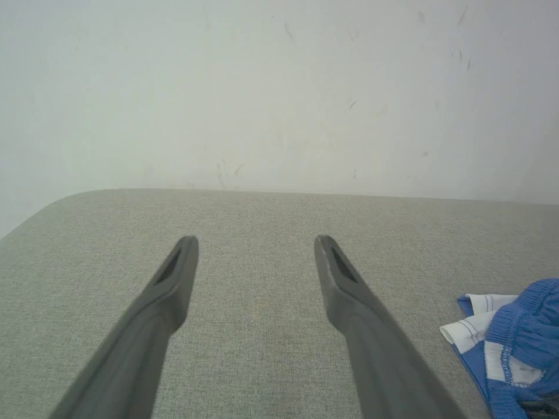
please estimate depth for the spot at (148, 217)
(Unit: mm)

371 mm.

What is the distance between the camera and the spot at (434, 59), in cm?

47.2 cm.

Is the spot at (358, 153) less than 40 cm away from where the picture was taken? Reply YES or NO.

NO.

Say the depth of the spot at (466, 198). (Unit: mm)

612 mm.

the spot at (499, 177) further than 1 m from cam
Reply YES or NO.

NO.

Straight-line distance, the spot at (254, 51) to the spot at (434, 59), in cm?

29.4 cm.

